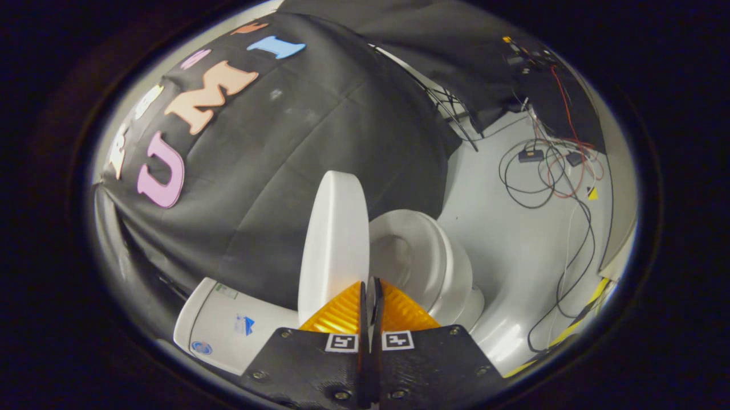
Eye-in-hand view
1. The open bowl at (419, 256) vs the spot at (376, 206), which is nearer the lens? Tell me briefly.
The open bowl at (419, 256) is closer.
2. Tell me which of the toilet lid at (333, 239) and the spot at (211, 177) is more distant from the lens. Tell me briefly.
the spot at (211, 177)
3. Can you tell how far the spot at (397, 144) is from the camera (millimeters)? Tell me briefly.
Roughly 697 millimetres from the viewpoint.
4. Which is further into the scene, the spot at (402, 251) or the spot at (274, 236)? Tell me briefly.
Farther: the spot at (274, 236)
